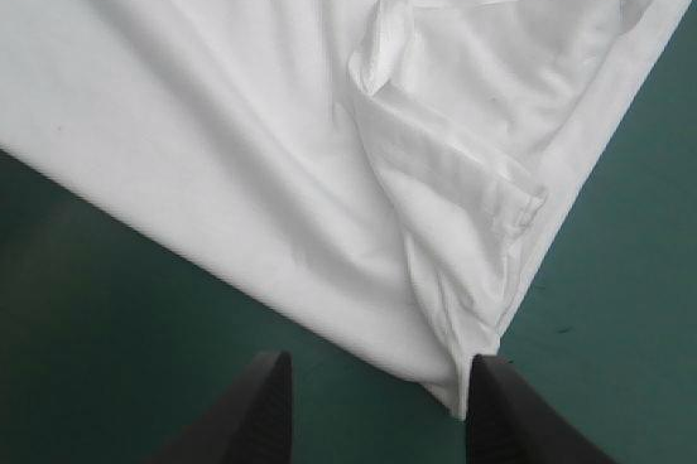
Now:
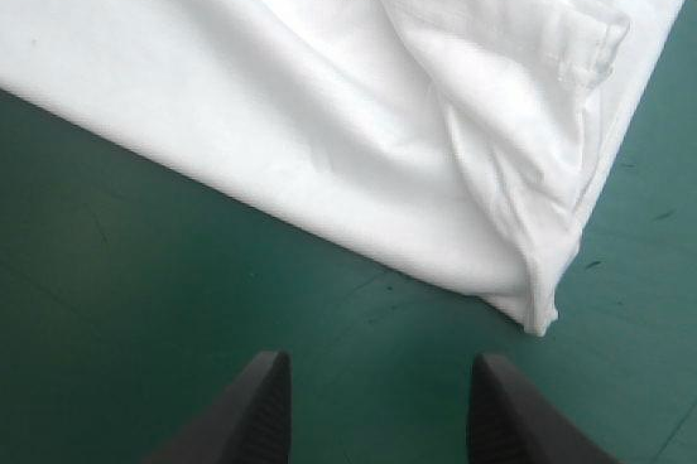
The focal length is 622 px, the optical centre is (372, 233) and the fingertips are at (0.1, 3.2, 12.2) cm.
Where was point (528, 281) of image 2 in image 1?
[457, 379]
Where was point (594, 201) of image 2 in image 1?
[512, 314]
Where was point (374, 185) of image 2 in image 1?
[341, 285]
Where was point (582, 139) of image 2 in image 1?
[505, 276]
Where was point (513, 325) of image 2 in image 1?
[441, 408]
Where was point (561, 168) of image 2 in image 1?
[488, 296]
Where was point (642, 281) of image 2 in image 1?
[543, 380]
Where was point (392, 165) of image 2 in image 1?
[357, 271]
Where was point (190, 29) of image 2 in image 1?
[199, 136]
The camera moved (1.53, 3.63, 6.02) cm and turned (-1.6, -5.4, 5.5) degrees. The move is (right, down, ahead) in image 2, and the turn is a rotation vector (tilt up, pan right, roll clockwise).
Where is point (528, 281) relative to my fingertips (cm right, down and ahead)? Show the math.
Same point in image 1: (457, 379)
Lens distortion: small
With the camera's turn undone = (457, 379) rotated by (1.6, 5.4, -5.5) degrees = (530, 352)
Shift in y = 352 - 281 = 71 px
Pixels from centre = 352 - 233 = 119 px
Depth = (focal length · move down - pixels from centre · move ahead) / shift = (622 · 3.63 - 119 · 6.02) / 71 = (2257.86 - 716.38) / 71 = 1541.48 / 71 = 21.7 cm
Right of the camera = (x - centre x) · depth / focal length = (528 - 372) · 21.7 / 622 = 5.4 cm
Down from the camera = (y - centre y) · depth / focal length = (281 - 233) · 21.7 / 622 = 1.7 cm
Offset = (right, down, depth) - fingertips = (5.4, 1.7, 21.7) - (0.1, 3.2, 12.2) = (5.3, -1.5, 9.5) cm
Is that point where the fingertips would close? no
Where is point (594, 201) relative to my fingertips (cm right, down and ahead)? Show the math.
Same point in image 1: (512, 314)
Lens distortion: small
With the camera's turn undone = (512, 314) rotated by (1.6, 5.4, -5.5) degrees = (581, 281)
Shift in y = 281 - 201 = 80 px
Pixels from centre = 281 - 233 = 48 px
Depth = (focal length · move down - pixels from centre · move ahead) / shift = (622 · 3.63 - 48 · 6.02) / 80 = (2257.86 - 288.96) / 80 = 1968.9 / 80 = 24.6 cm
Right of the camera = (x - centre x) · depth / focal length = (594 - 372) · 24.6 / 622 = 8.8 cm
Down from the camera = (y - centre y) · depth / focal length = (201 - 233) · 24.6 / 622 = -1.3 cm
Offset = (right, down, depth) - fingertips = (8.8, -1.3, 24.6) - (0.1, 3.2, 12.2) = (8.7, -4.5, 12.4) cm
Is that point where the fingertips would close? no
